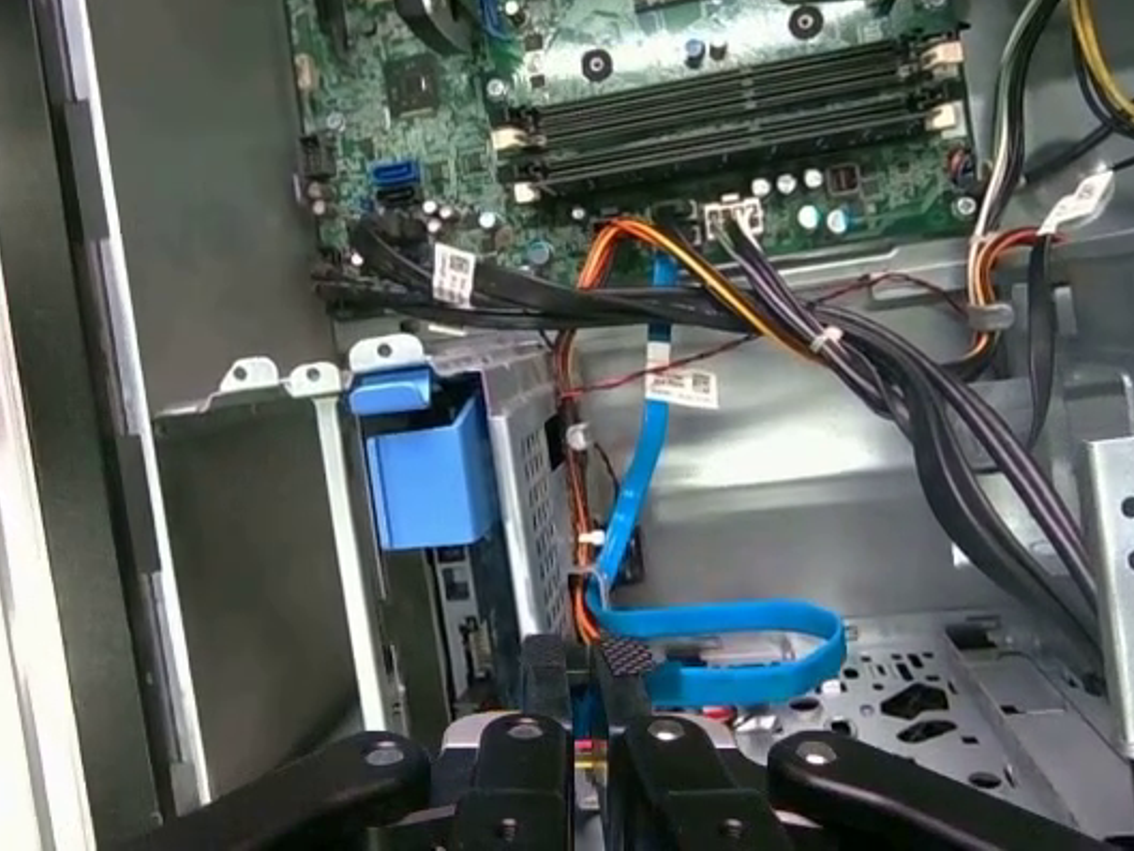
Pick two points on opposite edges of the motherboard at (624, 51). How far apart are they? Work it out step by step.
Real span ≈ 24.5 cm
Opposite edges: (294, 51), (959, 51)
Span in pixels = 959 − 294 = 665 px
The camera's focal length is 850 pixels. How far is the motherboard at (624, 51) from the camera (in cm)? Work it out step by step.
Distance from the camera = focal length × real span / span in pixels = 850 × 24.5 / 665 = 31.3 cm
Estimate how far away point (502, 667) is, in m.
0.197
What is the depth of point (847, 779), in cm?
10.3
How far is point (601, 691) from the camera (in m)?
0.136
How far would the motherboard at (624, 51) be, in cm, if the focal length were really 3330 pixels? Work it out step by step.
Distance from the camera = focal length × real span / span in pixels = 3330 × 24.5 / 665 = 122.7 cm
